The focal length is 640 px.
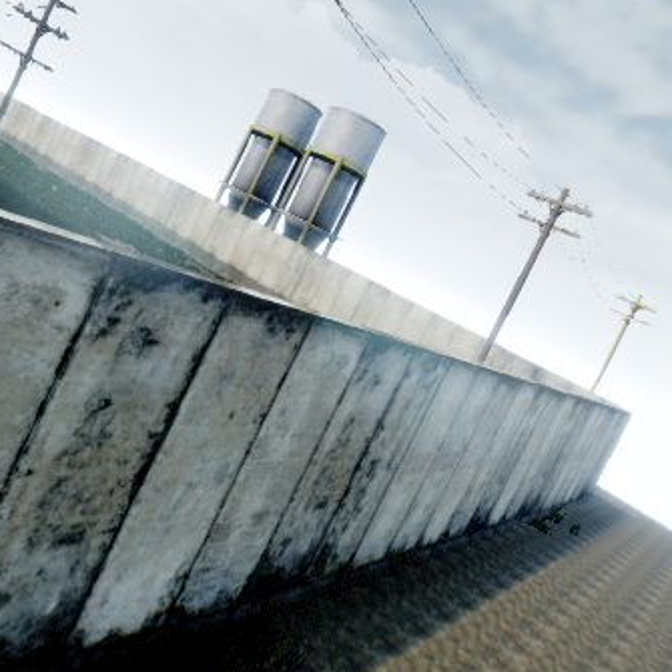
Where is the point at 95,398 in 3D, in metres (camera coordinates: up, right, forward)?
(-0.42, -1.70, 4.46)

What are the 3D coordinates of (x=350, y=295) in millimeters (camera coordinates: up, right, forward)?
(2088, 573, 31275)

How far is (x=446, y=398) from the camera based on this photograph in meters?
9.78

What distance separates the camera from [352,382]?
7304mm

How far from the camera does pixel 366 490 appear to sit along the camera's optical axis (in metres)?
8.99

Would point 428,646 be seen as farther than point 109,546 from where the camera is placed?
Yes

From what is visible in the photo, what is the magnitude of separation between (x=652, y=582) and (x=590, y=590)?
4.74 metres

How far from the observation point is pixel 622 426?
24.5 meters

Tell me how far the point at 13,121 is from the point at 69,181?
1133cm

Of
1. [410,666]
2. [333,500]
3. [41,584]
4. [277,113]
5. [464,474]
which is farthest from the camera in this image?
[277,113]

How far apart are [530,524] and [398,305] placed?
1302cm

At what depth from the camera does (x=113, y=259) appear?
13.2 feet

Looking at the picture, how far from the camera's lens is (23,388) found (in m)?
3.95

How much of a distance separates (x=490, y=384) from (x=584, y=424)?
354 inches

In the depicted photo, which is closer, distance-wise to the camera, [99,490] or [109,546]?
[99,490]

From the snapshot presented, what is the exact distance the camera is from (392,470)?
9389 mm

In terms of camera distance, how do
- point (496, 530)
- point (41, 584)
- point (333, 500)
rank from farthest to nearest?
point (496, 530) > point (333, 500) > point (41, 584)

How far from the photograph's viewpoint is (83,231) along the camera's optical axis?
25.8 m

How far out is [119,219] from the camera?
3562 centimetres

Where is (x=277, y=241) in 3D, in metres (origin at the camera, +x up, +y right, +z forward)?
(5.16, -3.20, 33.87)

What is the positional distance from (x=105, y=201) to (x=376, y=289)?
71.6 feet

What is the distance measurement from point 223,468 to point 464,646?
617cm
